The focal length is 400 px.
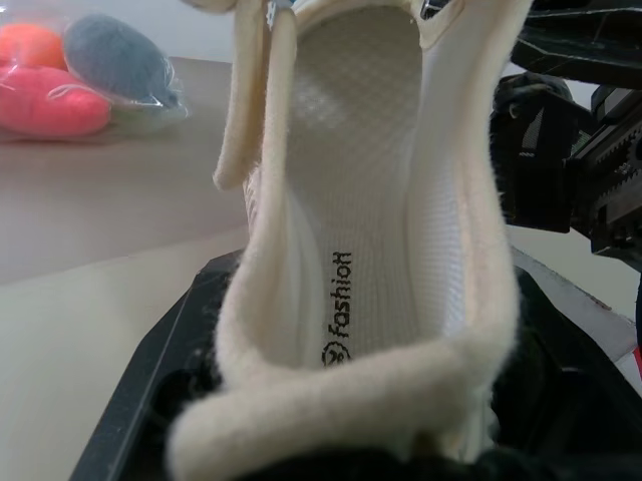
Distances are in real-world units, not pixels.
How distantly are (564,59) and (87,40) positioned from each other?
0.32 m

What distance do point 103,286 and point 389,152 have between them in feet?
0.59

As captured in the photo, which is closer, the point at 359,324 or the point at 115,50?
the point at 359,324

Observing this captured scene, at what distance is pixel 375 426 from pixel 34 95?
0.29 m

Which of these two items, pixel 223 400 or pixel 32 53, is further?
pixel 32 53

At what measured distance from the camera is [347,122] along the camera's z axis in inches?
4.17

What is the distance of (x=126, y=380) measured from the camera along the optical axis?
0.07 meters

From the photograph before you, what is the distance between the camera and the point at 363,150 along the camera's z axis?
106 mm

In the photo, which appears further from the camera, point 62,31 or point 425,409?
point 62,31

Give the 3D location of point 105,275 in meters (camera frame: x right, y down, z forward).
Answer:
(-0.120, 0.018, 0.220)

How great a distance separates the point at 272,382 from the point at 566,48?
91mm

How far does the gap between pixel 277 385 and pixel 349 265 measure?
0.05 m

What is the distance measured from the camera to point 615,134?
0.389ft

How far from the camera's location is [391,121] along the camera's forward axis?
0.343 ft

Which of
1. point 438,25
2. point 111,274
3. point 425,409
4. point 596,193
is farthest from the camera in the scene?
point 111,274

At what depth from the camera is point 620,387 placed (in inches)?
2.53

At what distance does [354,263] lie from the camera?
10.7 centimetres

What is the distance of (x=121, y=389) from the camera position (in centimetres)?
6.8

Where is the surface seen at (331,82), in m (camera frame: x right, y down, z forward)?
(0.003, -0.044, 0.107)

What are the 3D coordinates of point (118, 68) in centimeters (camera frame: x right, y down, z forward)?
(-14.7, -12.8, 28.6)

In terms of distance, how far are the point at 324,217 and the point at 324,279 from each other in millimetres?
17

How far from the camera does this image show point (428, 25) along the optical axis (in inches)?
3.41

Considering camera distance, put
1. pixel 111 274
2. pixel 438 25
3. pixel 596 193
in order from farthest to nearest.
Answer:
pixel 111 274 → pixel 596 193 → pixel 438 25
